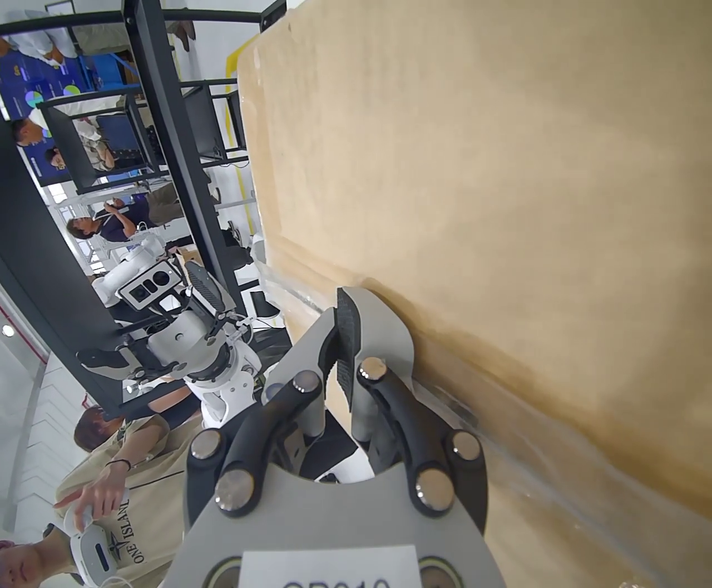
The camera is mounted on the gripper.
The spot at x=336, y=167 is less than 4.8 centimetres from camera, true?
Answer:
Nope.
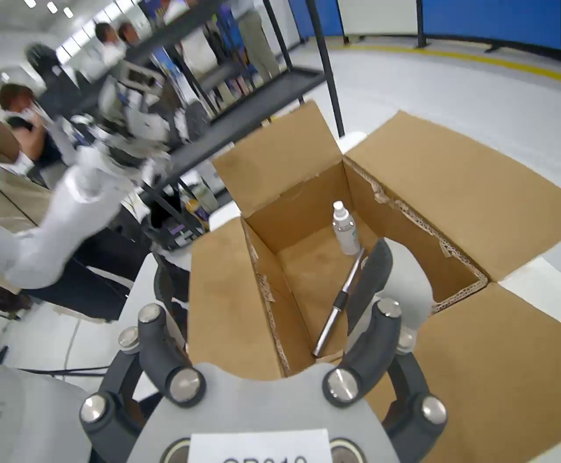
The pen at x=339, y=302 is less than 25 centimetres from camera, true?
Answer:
Nope.
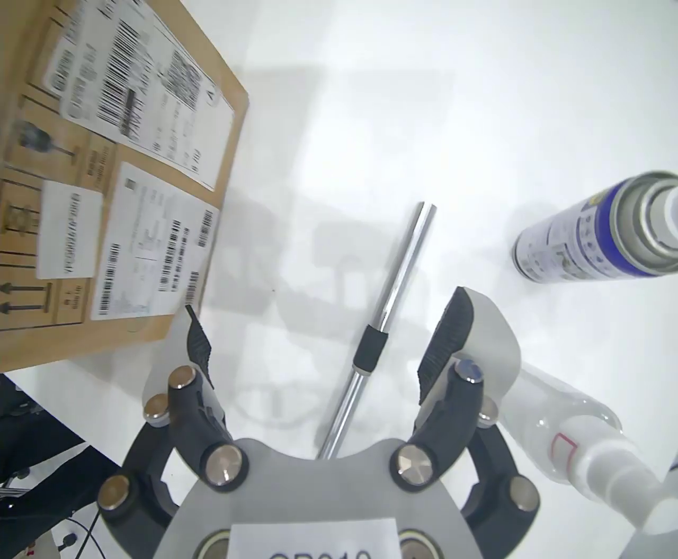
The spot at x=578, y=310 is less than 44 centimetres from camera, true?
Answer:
Yep.
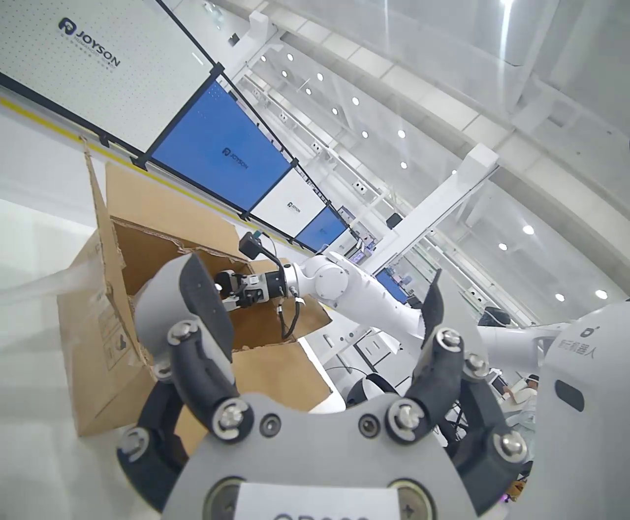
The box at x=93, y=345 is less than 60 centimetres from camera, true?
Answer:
Yep.
